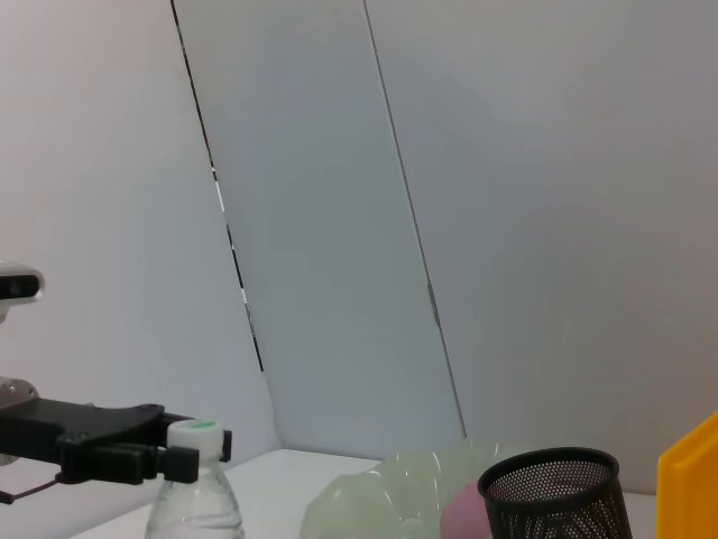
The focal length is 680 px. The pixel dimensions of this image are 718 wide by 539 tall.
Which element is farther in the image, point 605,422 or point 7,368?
point 7,368

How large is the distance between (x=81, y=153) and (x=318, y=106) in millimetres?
337

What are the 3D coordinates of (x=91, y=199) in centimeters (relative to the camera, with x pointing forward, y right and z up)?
(91.1, -36.6, 9.5)

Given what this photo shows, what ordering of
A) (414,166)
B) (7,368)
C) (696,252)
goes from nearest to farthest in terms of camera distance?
(696,252), (414,166), (7,368)

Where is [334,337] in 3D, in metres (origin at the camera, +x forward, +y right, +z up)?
(0.881, -0.041, -0.087)

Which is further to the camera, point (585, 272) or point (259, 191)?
point (259, 191)

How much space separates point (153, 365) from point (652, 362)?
2.131ft

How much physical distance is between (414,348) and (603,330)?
0.782ft

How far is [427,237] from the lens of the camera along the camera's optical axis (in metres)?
0.719

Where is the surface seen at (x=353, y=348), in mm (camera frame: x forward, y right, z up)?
(855, -16, -98)

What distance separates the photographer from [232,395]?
1.004 m

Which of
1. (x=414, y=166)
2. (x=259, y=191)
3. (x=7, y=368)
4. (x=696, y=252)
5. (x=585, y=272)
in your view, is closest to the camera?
(x=696, y=252)

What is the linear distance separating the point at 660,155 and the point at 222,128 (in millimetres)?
640

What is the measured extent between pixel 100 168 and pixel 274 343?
33.8 centimetres

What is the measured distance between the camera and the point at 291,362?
973 mm

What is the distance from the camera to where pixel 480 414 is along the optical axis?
2.353ft

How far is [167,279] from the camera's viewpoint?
96.3 cm

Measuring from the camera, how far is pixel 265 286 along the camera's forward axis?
98.4 centimetres

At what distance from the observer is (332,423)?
0.926 meters

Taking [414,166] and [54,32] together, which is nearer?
[414,166]

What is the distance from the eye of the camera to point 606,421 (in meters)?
0.605

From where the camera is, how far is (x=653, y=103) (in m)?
0.516

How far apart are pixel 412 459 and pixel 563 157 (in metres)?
0.310
